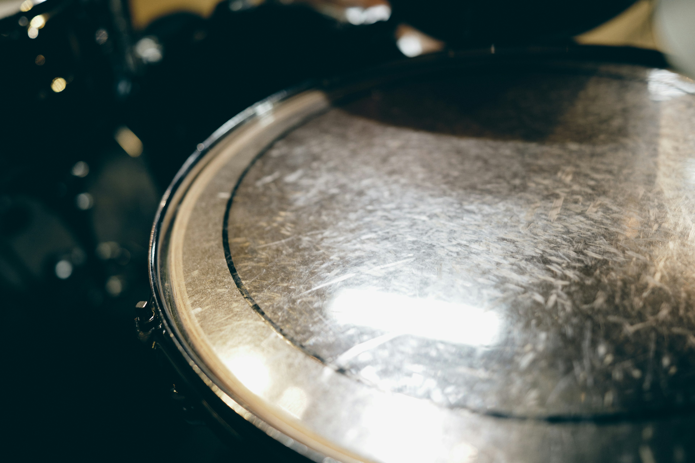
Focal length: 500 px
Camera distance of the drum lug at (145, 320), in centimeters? 33.6
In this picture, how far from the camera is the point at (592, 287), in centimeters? 32.0
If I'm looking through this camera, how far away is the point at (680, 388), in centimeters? 26.6
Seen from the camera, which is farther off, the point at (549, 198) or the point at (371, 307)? point at (549, 198)
